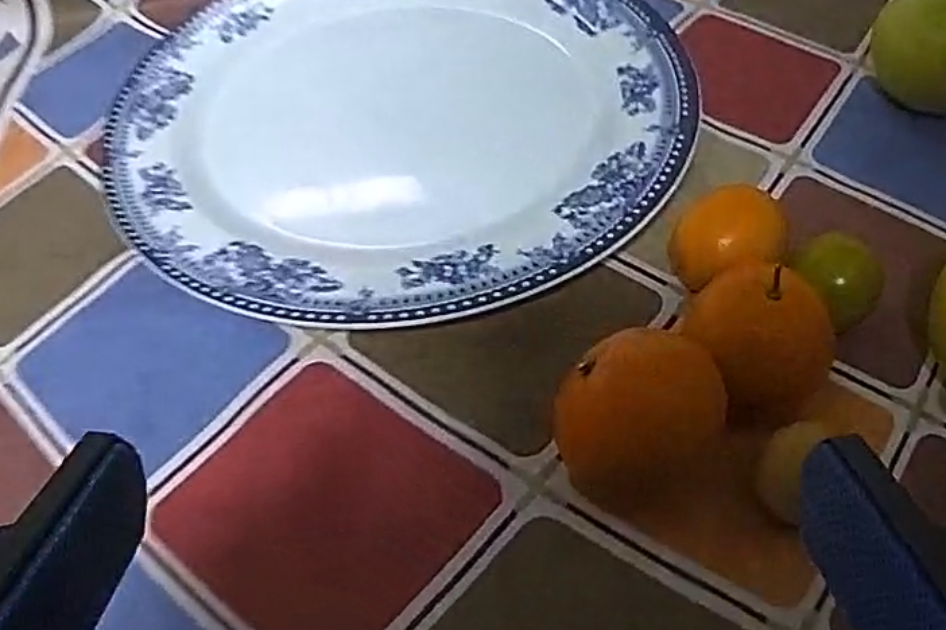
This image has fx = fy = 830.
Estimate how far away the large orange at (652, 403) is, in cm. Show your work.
True span: about 4.1 cm
Opposite edges: (558, 450), (719, 370)
Span in the image = sqrt((719 - 558)^2 + (450 - 370)^2) = 180 px
Distance = focal length * true span / span in the image = 830 * 4.1 / 180 = 18.9 cm
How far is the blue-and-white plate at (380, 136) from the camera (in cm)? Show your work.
True span: about 21.2 cm
Opposite edges: (106, 164), (698, 105)
Span in the image = sqrt((698 - 106)^2 + (164 - 105)^2) = 595 px
Distance = focal length * true span / span in the image = 830 * 21.2 / 595 = 29.6 cm
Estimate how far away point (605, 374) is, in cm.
18.2
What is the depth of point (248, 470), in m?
0.205
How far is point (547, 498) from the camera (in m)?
0.196
